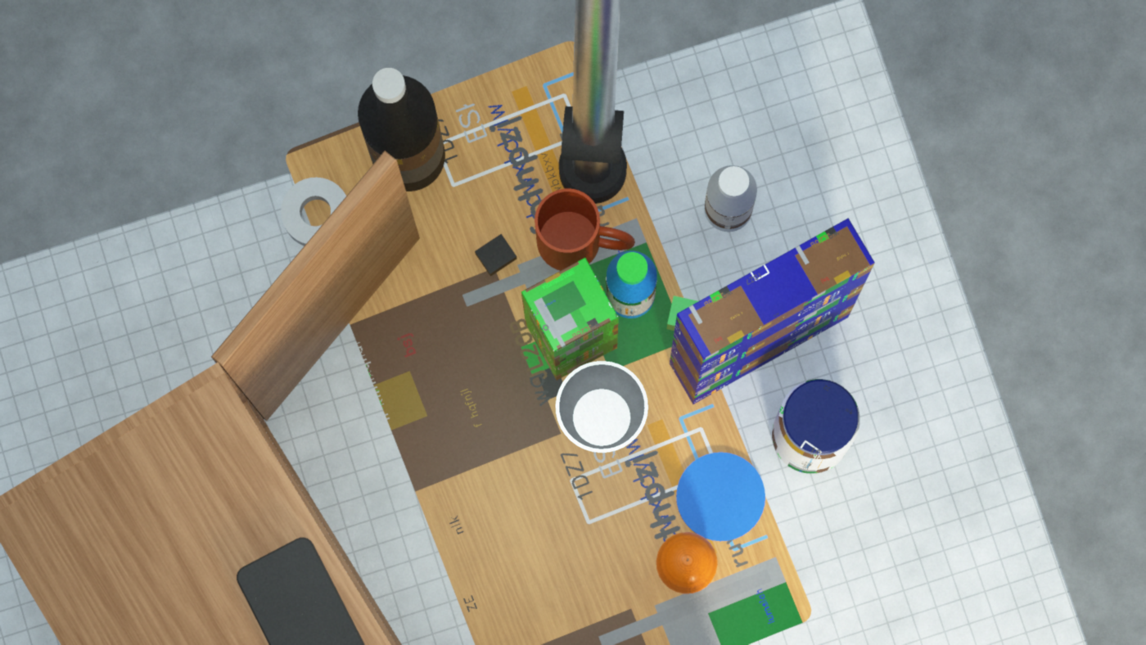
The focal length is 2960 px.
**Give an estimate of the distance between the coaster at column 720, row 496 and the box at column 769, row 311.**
0.33m

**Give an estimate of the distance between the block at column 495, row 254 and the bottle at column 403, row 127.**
0.24m

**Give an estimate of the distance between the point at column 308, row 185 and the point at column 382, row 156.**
0.36m

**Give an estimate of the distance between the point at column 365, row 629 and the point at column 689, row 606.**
0.47m

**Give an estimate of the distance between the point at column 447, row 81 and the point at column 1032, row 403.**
0.83m

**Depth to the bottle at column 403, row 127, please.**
2.85m

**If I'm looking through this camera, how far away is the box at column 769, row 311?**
2.73m

